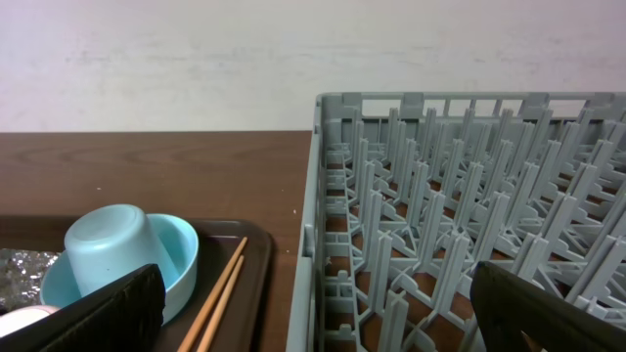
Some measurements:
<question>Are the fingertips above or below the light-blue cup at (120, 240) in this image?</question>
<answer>Below.</answer>
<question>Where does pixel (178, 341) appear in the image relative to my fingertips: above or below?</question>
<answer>Below.</answer>
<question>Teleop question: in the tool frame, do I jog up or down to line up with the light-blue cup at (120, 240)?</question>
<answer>down</answer>
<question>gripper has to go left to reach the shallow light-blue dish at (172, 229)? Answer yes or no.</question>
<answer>Yes.</answer>
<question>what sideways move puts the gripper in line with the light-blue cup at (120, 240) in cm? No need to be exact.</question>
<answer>14 left</answer>
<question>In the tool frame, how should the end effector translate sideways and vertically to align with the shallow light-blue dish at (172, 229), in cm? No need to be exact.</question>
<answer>14 left / 11 down</answer>
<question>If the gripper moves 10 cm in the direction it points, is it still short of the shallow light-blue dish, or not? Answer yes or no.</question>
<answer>Yes.</answer>
